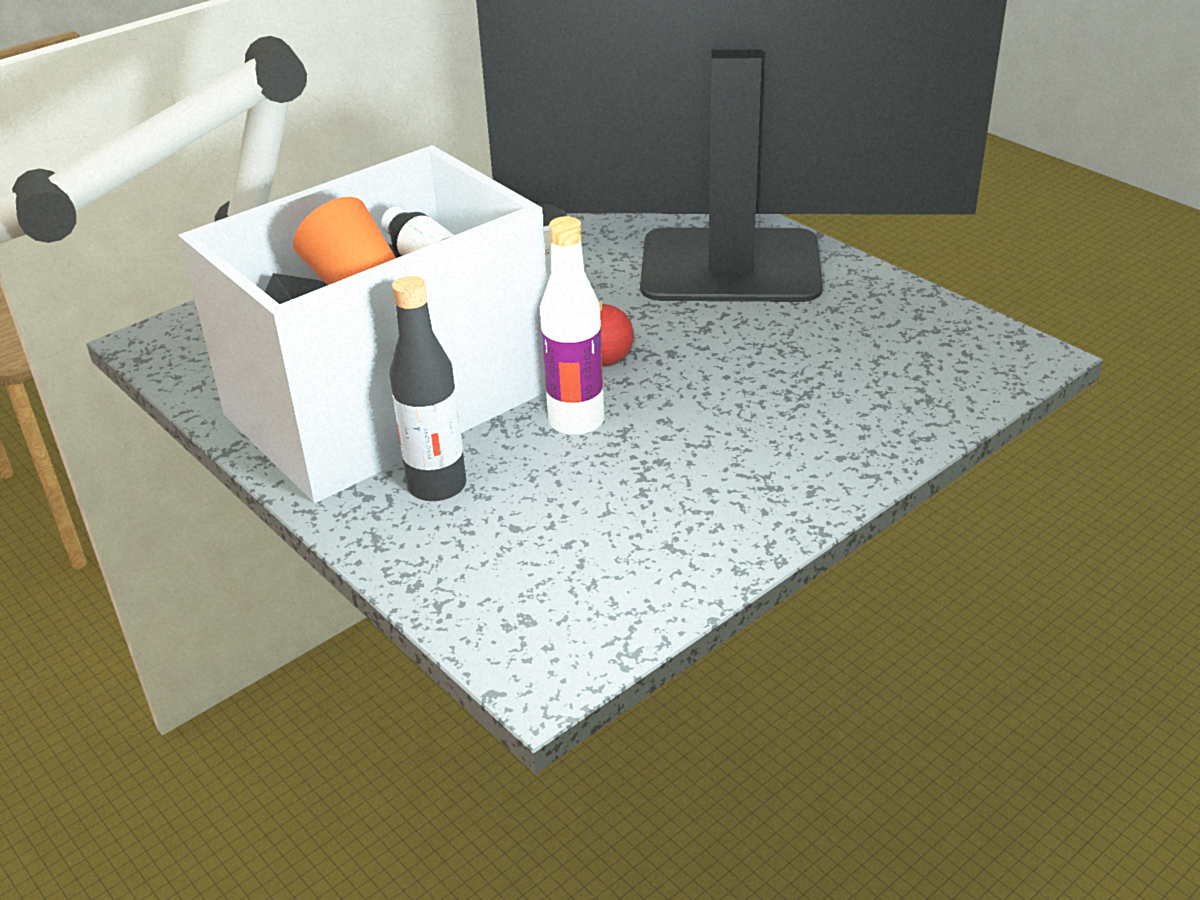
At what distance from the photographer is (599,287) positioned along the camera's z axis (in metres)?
1.66

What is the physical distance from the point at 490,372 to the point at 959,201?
2.008 feet

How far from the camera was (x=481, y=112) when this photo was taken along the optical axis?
7.022 feet

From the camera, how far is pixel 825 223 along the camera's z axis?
361.4 centimetres

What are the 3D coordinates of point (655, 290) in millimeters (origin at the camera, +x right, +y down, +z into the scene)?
(67, -192, 1628)

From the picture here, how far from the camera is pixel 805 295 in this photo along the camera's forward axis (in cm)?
160.8

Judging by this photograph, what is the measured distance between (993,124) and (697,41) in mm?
2748

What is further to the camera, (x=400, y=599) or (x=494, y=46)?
(x=494, y=46)

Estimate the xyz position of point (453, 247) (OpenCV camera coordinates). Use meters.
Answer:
(-0.142, -0.196, 1.307)

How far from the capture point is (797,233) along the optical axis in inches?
67.99

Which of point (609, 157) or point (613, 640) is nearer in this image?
point (613, 640)

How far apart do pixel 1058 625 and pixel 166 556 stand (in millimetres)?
1528

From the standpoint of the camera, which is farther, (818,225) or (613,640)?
(818,225)

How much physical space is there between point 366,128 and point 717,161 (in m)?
0.67

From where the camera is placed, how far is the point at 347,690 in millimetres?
2343

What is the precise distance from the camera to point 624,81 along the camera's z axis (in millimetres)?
1545

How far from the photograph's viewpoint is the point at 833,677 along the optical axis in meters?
2.33

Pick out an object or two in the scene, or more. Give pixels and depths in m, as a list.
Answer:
- bottle (571, 336): 1.347 m
